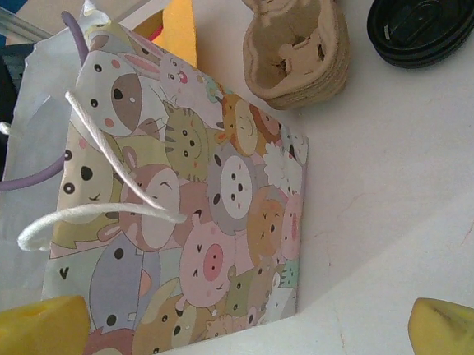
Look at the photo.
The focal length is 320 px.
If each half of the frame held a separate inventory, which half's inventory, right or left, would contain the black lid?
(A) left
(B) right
B

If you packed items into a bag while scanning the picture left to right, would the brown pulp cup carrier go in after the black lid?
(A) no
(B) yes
A

